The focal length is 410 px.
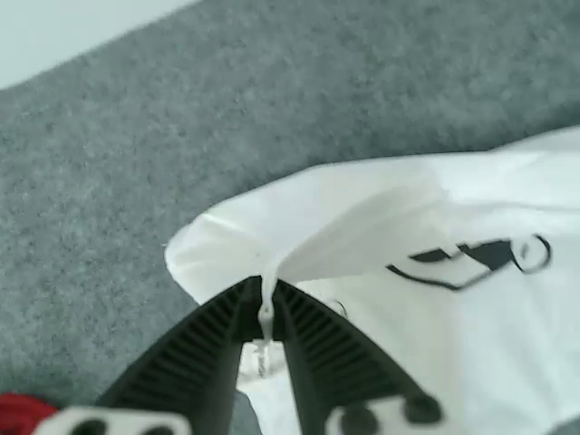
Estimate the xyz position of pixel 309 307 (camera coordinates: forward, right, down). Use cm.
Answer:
(11.3, 0.6, 2.5)

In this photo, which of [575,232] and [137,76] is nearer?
[575,232]

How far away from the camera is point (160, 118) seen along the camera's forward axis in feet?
1.014

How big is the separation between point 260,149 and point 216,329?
20.5 centimetres

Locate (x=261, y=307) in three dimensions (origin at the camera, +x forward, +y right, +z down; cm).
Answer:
(12.2, -0.8, 2.7)

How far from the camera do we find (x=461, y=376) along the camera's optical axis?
228 millimetres

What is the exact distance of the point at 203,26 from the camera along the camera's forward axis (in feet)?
1.061

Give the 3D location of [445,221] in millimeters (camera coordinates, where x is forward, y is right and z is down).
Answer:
(241, 92, 2)

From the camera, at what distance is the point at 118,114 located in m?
0.314

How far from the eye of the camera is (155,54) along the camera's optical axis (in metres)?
0.322

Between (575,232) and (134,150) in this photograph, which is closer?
(575,232)

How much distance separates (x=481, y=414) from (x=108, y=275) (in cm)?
24.8

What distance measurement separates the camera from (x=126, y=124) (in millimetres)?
311

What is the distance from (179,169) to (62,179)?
90 millimetres

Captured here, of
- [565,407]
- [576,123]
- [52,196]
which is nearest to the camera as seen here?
[565,407]

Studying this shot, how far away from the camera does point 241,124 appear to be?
11.83 inches

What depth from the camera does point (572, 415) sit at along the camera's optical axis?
22.6 centimetres

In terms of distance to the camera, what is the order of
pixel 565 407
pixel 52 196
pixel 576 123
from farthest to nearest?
pixel 52 196, pixel 576 123, pixel 565 407

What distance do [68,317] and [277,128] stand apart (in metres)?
0.196

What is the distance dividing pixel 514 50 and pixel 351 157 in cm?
13.8

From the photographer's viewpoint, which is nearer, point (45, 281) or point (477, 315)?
point (477, 315)

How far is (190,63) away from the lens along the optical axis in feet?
1.041

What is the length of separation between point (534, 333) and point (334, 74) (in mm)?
211
